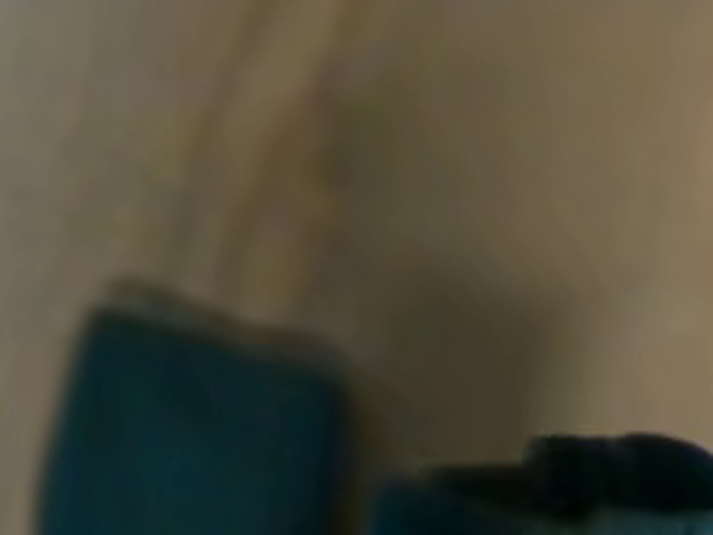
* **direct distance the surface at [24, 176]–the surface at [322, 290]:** 4.6 in
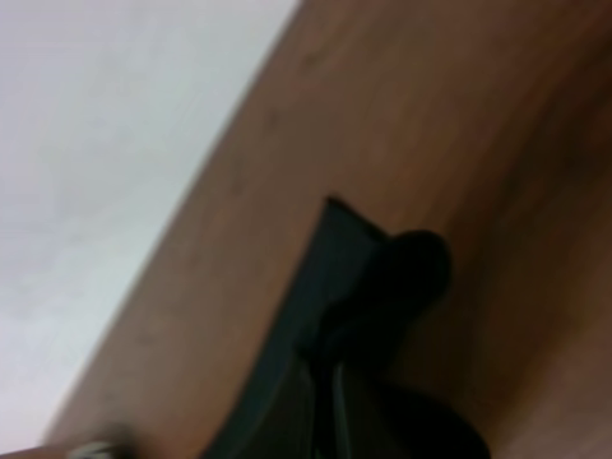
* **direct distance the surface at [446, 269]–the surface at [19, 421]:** 43.5 in
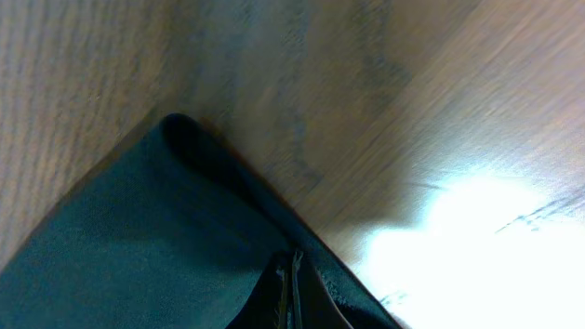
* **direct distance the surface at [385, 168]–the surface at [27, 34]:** 4.6 in
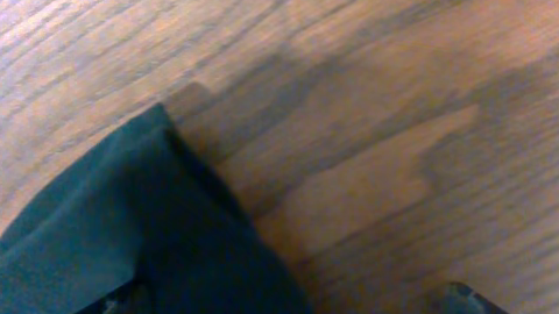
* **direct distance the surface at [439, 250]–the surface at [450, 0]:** 2.8 in
